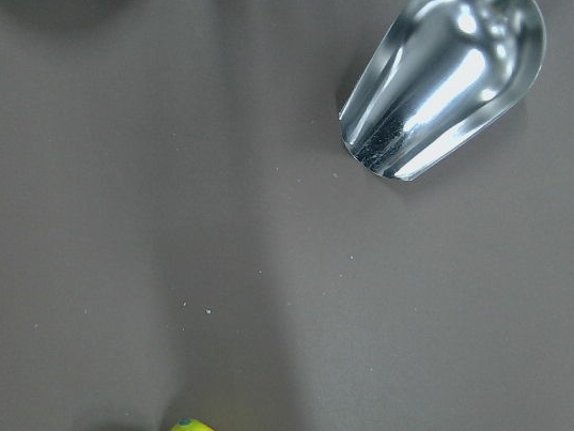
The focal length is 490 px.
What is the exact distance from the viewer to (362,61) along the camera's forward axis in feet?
1.202

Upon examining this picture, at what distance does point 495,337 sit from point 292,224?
0.570 ft

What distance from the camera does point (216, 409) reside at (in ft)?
1.280

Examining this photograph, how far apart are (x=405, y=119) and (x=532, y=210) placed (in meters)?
0.118

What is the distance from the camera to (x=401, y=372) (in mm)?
377

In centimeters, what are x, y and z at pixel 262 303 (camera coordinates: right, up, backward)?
(-1.9, -6.8, -38.2)

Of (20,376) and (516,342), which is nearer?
(516,342)

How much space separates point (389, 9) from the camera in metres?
0.363

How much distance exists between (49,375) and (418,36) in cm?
38.2

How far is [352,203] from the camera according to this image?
1.223ft

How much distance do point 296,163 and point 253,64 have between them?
0.081 meters

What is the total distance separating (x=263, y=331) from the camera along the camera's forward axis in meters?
0.384

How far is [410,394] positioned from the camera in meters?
0.378

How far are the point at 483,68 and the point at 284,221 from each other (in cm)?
17.7

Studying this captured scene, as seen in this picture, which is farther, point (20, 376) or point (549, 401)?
point (20, 376)

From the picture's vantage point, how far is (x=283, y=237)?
1.241 feet

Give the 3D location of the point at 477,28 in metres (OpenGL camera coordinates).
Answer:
(0.130, 0.127, -0.334)

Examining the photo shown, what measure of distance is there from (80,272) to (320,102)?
230 millimetres

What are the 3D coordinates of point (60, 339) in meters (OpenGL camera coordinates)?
(-0.181, -0.099, -0.397)

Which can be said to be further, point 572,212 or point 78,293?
point 78,293

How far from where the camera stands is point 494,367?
0.371 metres
